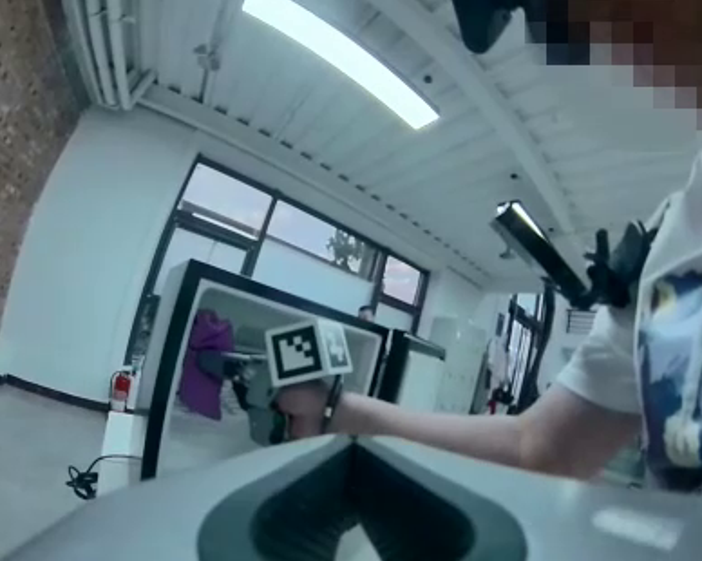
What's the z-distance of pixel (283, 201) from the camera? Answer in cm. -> around 278.8 cm
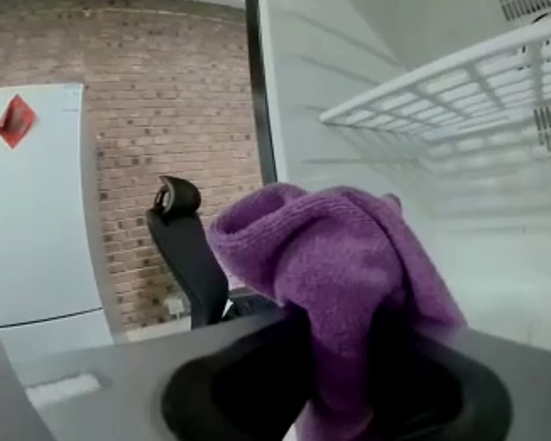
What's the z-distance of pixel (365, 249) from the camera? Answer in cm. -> around 8.9 cm
